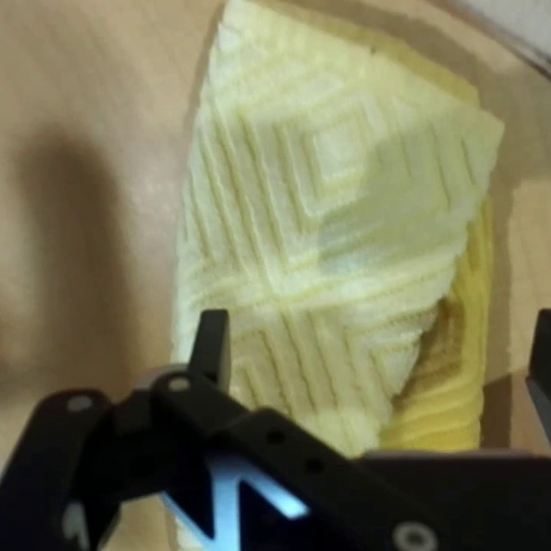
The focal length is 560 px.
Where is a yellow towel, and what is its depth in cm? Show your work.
Pixel: (346, 142)
Edge pixels: (187, 183), (453, 276)
Size in pixels = sqrt((453 - 187)**2 + (276 - 183)**2) = 282 px
Actual size ~ 10.3 cm
Depth = focal length * actual size / size in pixels = 560 * 10.3 / 282 = 20.5 cm
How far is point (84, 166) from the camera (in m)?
0.250
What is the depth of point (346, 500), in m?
0.075
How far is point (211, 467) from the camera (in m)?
0.096
